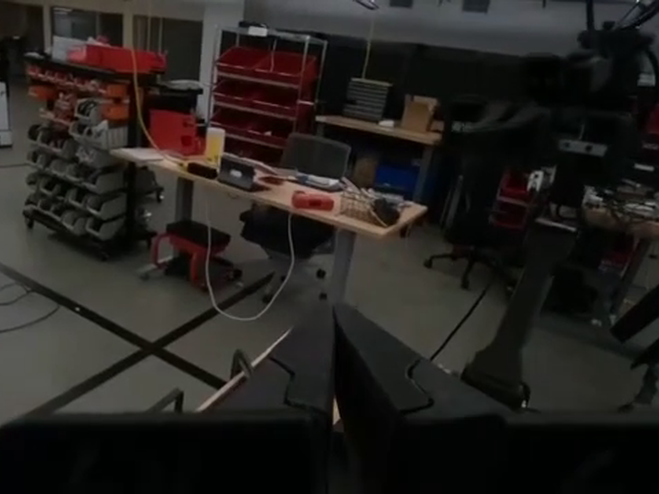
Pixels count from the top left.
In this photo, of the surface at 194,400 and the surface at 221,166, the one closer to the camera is the surface at 194,400.
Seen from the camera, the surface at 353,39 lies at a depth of 477 cm.
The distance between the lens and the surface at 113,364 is 202 cm.
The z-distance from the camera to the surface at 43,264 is 274 cm.
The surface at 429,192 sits 453 cm from the camera.
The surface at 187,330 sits 240 cm from the camera.
